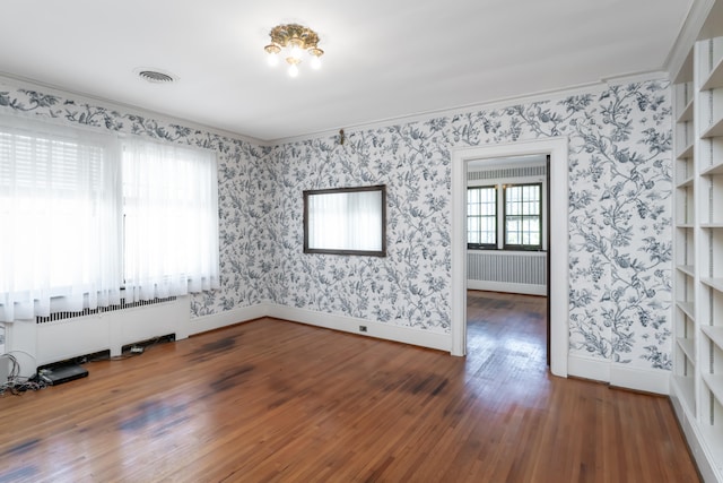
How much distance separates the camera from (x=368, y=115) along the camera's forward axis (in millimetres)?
4391

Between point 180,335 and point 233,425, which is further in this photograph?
point 180,335

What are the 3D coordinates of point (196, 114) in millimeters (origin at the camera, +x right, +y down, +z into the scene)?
(-1906, -1457, 4348)

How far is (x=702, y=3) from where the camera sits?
6.84 ft

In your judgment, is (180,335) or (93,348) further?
(180,335)

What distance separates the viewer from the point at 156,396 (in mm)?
3082

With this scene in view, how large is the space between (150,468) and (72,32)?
9.08 ft

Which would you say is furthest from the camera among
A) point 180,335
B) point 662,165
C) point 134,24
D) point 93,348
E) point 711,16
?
point 180,335

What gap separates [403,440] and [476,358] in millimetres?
1817

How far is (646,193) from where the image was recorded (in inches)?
124

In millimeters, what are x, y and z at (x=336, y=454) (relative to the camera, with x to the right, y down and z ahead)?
(-155, 1292, 2297)

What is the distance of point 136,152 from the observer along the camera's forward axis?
13.6ft

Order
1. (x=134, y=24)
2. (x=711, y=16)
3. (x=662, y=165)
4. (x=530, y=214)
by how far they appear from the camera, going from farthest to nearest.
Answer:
1. (x=530, y=214)
2. (x=662, y=165)
3. (x=134, y=24)
4. (x=711, y=16)

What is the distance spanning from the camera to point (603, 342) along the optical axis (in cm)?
336

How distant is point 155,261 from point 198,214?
0.78 metres

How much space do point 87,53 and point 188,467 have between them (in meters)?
2.94

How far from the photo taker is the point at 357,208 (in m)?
4.88

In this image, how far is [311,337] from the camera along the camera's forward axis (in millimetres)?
4746

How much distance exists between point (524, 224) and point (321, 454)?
261 inches

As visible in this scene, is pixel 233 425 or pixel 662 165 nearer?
pixel 233 425

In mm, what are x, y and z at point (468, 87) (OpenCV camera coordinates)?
(981, -1412, 3471)

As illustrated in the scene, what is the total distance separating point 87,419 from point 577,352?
403 centimetres

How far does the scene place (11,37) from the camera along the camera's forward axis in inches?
101
